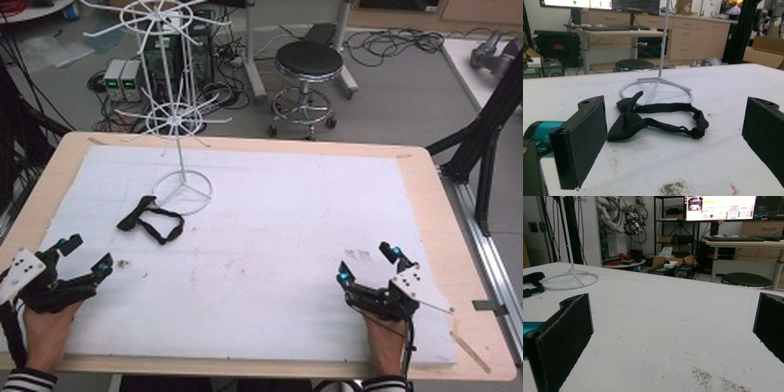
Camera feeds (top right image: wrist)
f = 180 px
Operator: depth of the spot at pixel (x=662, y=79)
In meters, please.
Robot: Around 0.410 m.
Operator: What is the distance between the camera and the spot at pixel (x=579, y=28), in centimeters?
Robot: Around 141.5 cm.
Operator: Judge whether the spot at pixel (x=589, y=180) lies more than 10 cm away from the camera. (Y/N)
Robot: Y.
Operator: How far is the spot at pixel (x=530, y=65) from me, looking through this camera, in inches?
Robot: Around 54.1 in.
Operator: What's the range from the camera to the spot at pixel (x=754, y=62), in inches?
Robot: Around 78.6 in.
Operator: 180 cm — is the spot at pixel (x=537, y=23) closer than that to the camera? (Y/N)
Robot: N.
